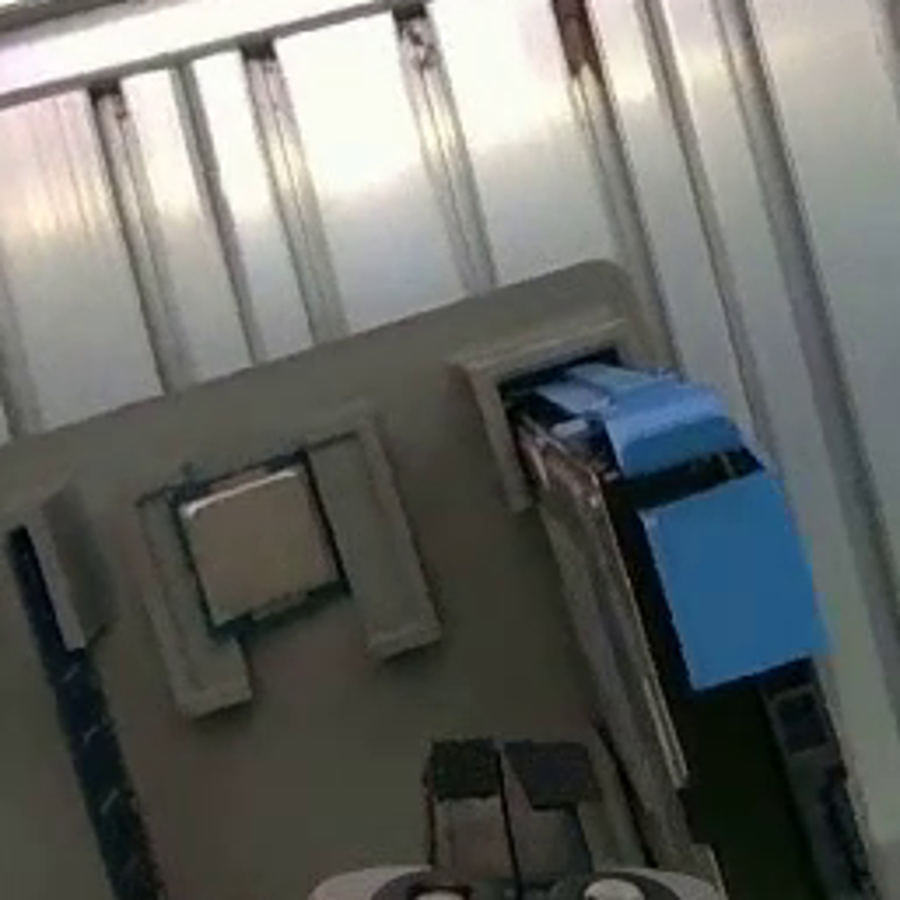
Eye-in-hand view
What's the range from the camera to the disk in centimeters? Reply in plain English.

The disk has a depth from the camera of 19.2 cm.

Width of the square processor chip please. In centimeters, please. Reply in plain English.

In reality, the square processor chip is 3.2 cm wide.

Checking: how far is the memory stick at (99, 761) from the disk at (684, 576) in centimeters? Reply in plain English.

The vector from the memory stick to the disk has a length of 18.8 cm.

